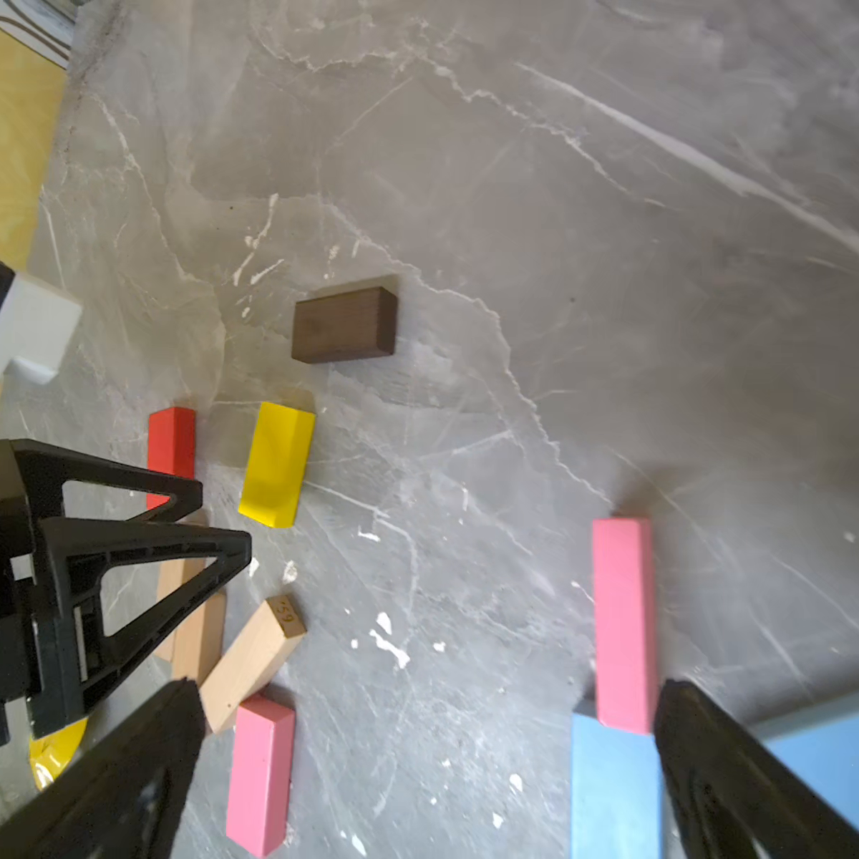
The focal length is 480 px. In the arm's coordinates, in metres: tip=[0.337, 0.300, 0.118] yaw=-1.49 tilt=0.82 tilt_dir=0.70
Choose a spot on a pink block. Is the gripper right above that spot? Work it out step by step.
Pink block: pixel (620, 623)
Going straight down, the gripper lands at: (569, 619)
Gap right in the picture ≈ 0.023 m
Gap up in the picture ≈ 0.005 m
Picture right, in the arm's axes = (cos(yaw), sin(yaw)) = (cos(-1.49), sin(-1.49)) = (0.081, -0.997)
Picture up, in the arm's axes = (-sin(yaw), cos(yaw)) = (0.997, 0.081)
Move = gap right × picture right + gap up × picture up = 0.023 × (0.081, -0.997) + 0.005 × (0.997, 0.081) = (0.007, -0.023) m
Target = tip + move = (0.337, 0.300) + (0.007, -0.023) = (0.344, 0.277) m
Distance to move = √(0.007² + (-0.023)²) = 0.024 m
Lined up (within 0.02 m)? 0.024 ≥ 0.02, so no
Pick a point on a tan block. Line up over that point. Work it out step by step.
Tan block: pixel (252, 661)
Going straight down, the gripper lands at: (569, 619)
Gap right in the picture ≈ -0.160 m
Gap up in the picture ≈ -0.033 m
Picture right, in the arm's axes = (cos(yaw), sin(yaw)) = (cos(-1.49), sin(-1.49)) = (0.081, -0.997)
Picture up, in the arm's axes = (-sin(yaw), cos(yaw)) = (0.997, 0.081)
Move = gap right × picture right + gap up × picture up = -0.160 × (0.081, -0.997) + (-0.033) × (0.997, 0.081) = (-0.046, 0.157) m
Target = tip + move = (0.337, 0.300) + (-0.046, 0.157) = (0.291, 0.457) m
Distance to move = √((-0.046)² + 0.157²) = 0.164 m
Lined up before moving (within 0.02 m)? 0.164 ≥ 0.02, so no
